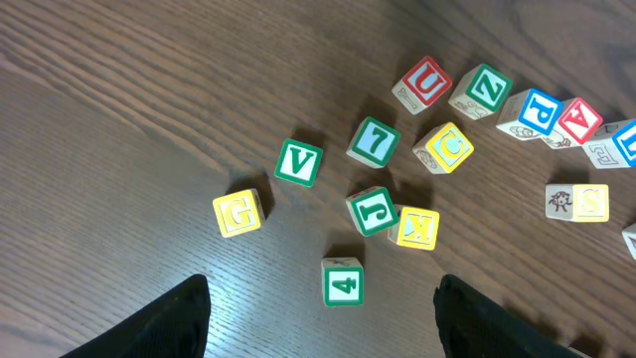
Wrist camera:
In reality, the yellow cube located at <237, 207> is 3.3 centimetres wide.
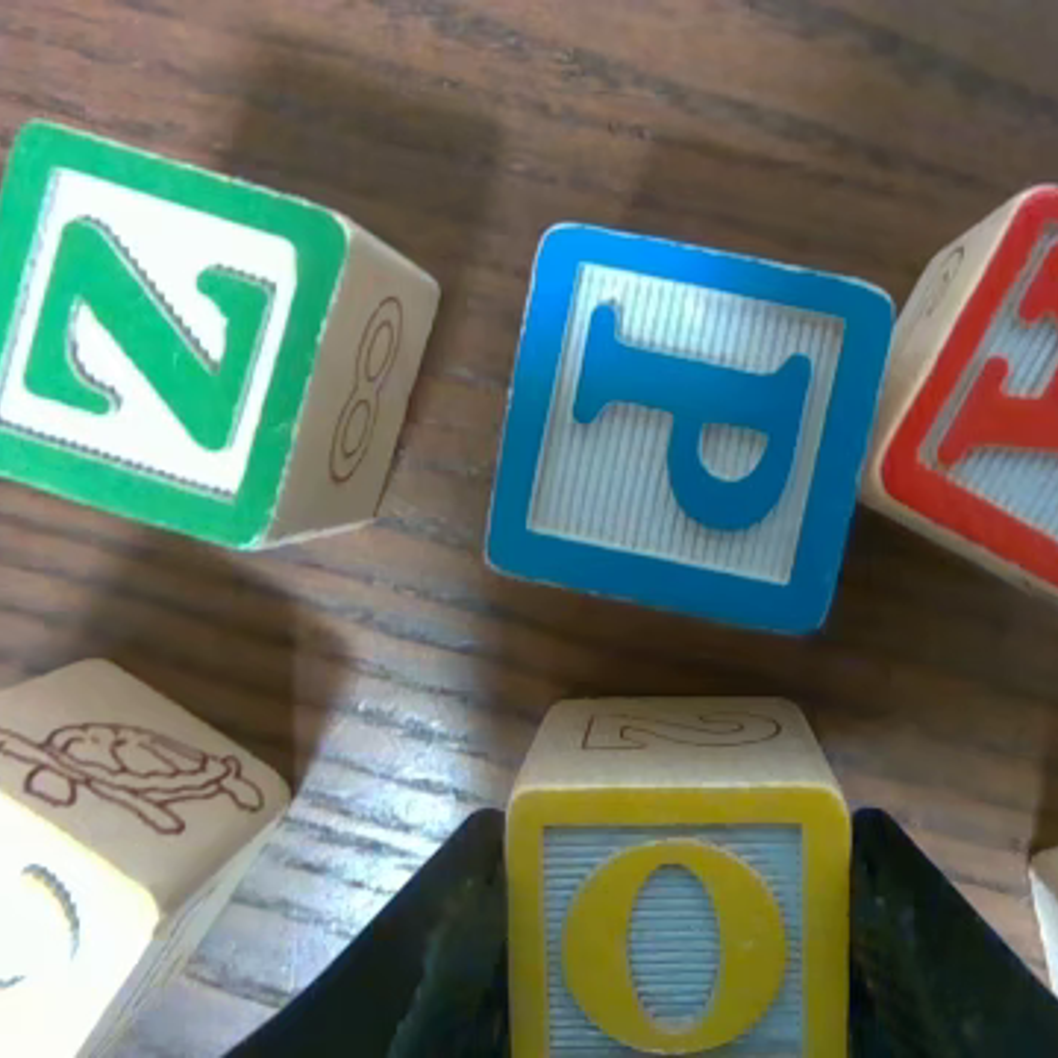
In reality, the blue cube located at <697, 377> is 3.0 centimetres wide.
